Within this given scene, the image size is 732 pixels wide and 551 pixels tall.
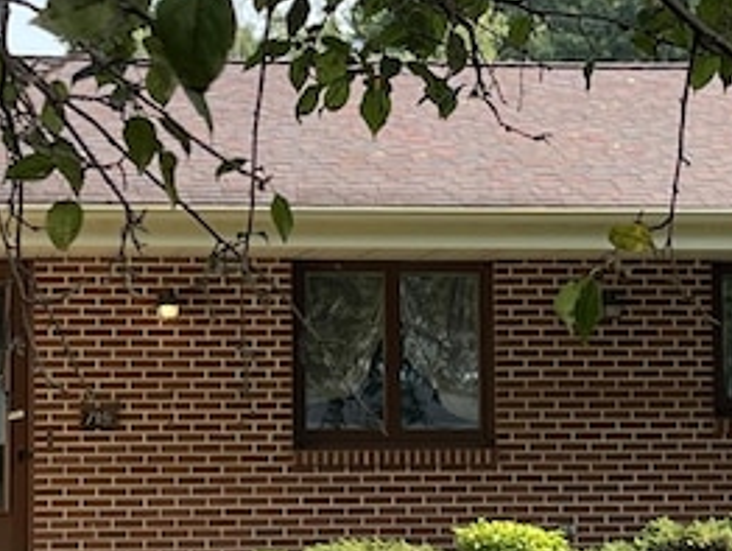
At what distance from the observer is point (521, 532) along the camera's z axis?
13875 mm

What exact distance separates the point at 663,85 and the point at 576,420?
4057 millimetres

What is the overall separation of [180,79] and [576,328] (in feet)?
3.90

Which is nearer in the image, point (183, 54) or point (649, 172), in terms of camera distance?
point (183, 54)

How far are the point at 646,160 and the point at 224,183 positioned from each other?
3089 mm

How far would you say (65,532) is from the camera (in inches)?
587

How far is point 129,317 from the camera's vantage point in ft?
49.5

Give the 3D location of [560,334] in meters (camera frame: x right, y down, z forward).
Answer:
(1.31, 0.39, 15.49)

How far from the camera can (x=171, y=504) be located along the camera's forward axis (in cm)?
1503

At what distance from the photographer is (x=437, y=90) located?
387cm

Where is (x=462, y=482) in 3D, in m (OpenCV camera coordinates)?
(0.64, 1.38, 15.35)

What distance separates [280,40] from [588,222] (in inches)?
419

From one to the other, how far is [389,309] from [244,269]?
1174 centimetres

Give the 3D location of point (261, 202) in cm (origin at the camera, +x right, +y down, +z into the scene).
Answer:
(-61, -42, 1344)

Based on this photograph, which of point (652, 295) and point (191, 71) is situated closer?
point (191, 71)

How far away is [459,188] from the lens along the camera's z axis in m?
15.0

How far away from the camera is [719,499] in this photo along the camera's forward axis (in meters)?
15.6

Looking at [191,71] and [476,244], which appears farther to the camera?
[476,244]

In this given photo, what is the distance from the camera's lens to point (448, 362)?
51.0 ft

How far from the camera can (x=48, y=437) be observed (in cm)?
1496

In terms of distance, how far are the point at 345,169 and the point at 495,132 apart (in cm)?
178
